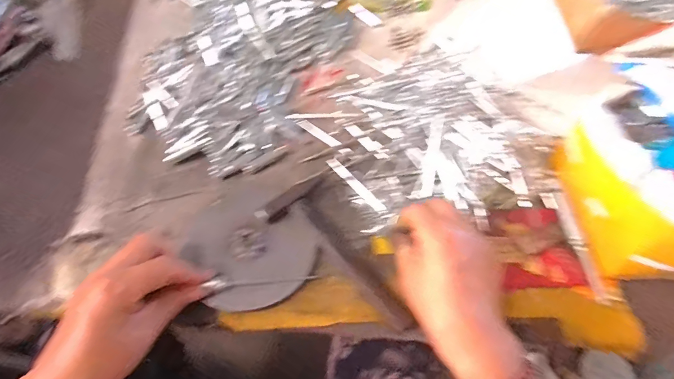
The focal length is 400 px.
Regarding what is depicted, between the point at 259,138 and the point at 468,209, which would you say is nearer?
the point at 468,209

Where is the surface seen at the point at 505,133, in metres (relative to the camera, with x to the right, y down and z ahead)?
(0.187, -0.062, 0.439)

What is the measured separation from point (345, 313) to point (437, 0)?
493mm

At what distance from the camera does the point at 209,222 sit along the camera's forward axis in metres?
0.405

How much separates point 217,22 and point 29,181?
0.964 feet

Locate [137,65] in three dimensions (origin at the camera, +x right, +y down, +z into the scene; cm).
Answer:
(-26.3, -16.4, 52.3)

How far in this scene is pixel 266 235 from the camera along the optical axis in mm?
394

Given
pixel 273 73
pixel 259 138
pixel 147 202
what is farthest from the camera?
pixel 273 73

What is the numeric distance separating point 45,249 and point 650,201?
560 mm

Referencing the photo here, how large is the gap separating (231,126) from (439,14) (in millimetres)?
361

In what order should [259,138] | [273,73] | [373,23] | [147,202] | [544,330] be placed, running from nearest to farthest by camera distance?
[544,330], [147,202], [259,138], [273,73], [373,23]

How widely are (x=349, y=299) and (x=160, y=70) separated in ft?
1.254

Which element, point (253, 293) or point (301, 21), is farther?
point (301, 21)

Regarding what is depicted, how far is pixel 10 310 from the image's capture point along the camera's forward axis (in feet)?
1.186

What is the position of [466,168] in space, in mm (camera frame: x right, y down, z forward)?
(139, -23, 425)

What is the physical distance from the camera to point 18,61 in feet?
1.688

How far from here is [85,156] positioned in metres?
0.457

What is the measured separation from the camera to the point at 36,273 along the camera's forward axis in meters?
0.381

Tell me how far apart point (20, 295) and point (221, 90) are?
28.6 centimetres

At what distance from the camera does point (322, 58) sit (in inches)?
21.16

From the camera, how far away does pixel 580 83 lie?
19.14 inches

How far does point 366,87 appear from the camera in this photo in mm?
506

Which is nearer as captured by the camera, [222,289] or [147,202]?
[222,289]
